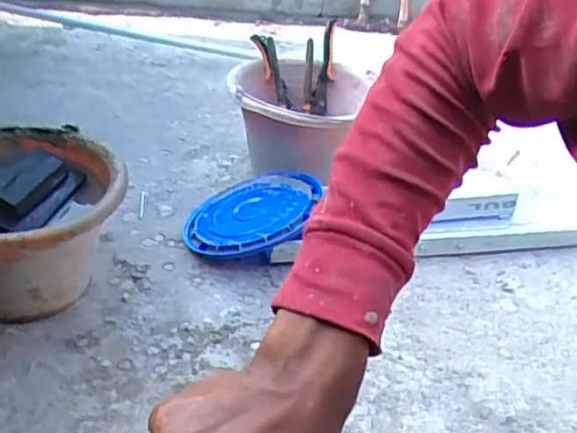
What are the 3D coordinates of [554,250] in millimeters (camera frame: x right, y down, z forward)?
(393, 50, 960)

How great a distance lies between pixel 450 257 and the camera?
919mm

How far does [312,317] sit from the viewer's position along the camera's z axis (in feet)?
1.08

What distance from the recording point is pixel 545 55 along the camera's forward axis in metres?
0.31

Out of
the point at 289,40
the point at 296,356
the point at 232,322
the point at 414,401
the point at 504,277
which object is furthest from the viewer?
the point at 289,40

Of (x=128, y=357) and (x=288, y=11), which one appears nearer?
(x=128, y=357)

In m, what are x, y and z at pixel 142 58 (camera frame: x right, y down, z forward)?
(-0.350, -0.380, 1.499)

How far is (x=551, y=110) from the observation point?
1.089 feet

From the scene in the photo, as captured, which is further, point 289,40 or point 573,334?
point 289,40

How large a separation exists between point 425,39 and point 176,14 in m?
1.52

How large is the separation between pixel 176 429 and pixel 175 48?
1.36 m

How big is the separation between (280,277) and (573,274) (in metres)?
0.42

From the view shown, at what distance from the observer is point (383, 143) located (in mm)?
358

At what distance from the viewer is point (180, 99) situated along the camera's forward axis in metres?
1.31

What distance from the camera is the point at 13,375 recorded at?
67.2 cm

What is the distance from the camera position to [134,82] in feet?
4.35

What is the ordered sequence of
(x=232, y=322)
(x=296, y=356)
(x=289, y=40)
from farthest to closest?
(x=289, y=40), (x=232, y=322), (x=296, y=356)

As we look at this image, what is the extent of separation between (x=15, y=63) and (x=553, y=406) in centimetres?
120.9

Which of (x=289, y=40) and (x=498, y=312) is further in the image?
(x=289, y=40)

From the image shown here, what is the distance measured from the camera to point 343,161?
1.202 feet

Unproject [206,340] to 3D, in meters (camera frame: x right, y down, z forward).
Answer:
(-0.098, 0.147, 0.747)

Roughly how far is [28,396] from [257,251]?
328 millimetres

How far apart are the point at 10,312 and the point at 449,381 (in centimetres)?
51.3
